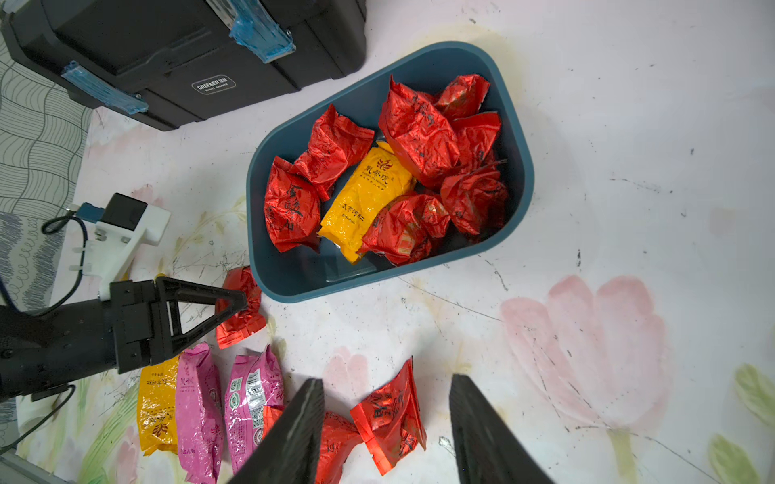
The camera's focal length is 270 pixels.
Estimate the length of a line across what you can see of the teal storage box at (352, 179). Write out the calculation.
Actual size ≈ 24.6 cm
Edge pixels: (247, 211), (521, 129)
Size in pixels = √((521 - 247)² + (211 - 129)²) = 286 px
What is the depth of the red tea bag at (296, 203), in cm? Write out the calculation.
Actual size ≈ 5.5 cm
Edge pixels: (264, 205), (319, 203)
Size in pixels = √((319 - 264)² + (205 - 203)²) = 55 px
Depth = focal length · actual size / size in pixels = 270 · 5.5 / 55 = 27.0 cm
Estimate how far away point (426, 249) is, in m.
0.224
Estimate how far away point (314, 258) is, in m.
0.302
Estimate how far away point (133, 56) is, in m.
0.307
